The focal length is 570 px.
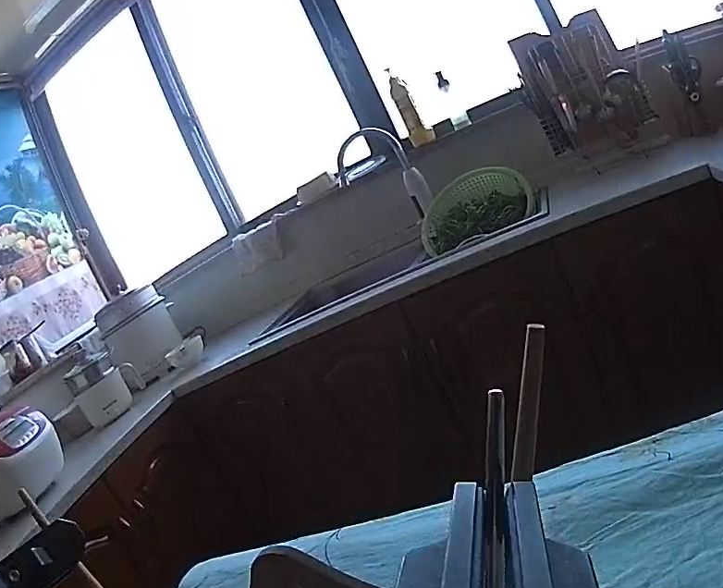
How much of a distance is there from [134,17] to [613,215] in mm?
1843

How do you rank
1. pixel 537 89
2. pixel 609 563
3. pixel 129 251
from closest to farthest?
1. pixel 609 563
2. pixel 537 89
3. pixel 129 251

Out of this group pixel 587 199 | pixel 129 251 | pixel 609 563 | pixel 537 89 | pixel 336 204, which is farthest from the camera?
pixel 129 251

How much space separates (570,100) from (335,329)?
785mm

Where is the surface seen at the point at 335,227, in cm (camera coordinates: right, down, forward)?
(-8.1, -19.6, 169.3)

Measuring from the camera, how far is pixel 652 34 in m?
1.416

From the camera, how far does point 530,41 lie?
52.60 inches

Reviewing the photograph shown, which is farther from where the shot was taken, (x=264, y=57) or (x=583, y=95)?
(x=264, y=57)

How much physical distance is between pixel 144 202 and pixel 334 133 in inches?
32.07

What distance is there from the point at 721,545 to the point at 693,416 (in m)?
0.937

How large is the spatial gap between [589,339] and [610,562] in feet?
2.750

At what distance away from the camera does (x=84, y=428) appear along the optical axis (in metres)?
1.510

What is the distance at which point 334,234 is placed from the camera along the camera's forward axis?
169.8 centimetres

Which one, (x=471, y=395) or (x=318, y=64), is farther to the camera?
(x=318, y=64)

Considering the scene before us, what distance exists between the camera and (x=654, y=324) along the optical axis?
3.332 feet

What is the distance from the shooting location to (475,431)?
1.192m

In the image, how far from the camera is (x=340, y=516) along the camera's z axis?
1373mm

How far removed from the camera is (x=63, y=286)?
1.998 m

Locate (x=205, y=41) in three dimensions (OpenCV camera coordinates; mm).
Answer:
(-586, -889, 1830)

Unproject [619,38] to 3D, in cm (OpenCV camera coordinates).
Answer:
(72.2, -78.7, 144.8)

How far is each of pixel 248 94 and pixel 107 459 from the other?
1.246 m

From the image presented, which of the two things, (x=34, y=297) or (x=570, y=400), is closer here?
(x=570, y=400)

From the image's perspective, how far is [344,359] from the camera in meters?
1.249
